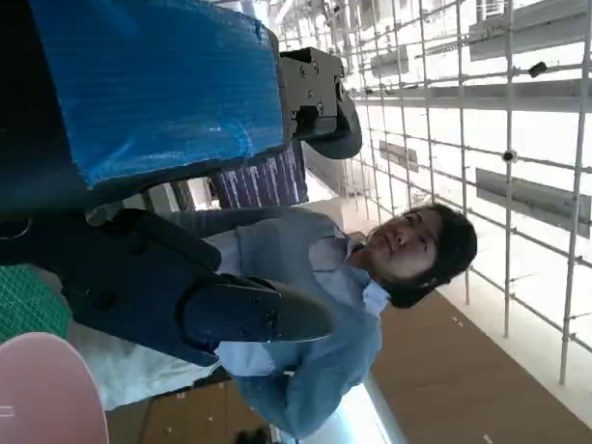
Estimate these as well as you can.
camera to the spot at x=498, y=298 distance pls Maybe 330.0 cm.
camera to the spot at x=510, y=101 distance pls Maybe 262.9 cm.
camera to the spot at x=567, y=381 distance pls Maybe 249.5 cm.
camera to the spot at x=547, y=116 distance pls Maybe 243.7 cm.
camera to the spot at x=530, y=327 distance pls Maybe 295.5 cm.
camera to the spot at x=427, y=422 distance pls Maybe 235.7 cm.
